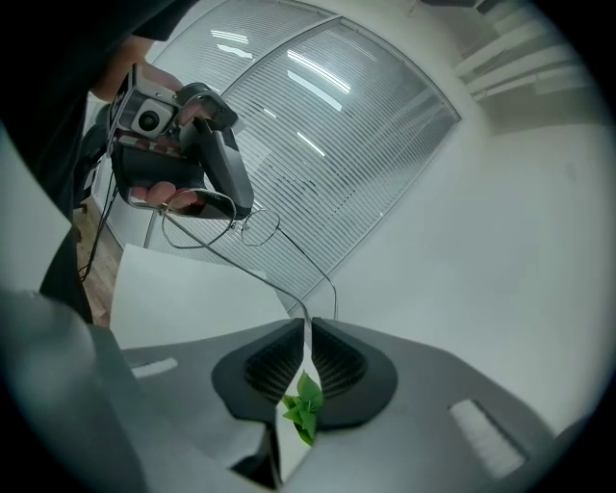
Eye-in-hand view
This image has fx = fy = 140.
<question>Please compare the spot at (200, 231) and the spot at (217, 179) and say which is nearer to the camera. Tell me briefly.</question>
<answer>The spot at (217, 179) is closer to the camera.</answer>
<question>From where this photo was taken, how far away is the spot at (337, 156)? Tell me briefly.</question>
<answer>I'd estimate 22 inches.</answer>
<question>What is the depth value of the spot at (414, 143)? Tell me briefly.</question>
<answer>Roughly 22 inches.</answer>
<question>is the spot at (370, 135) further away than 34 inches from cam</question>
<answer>no</answer>
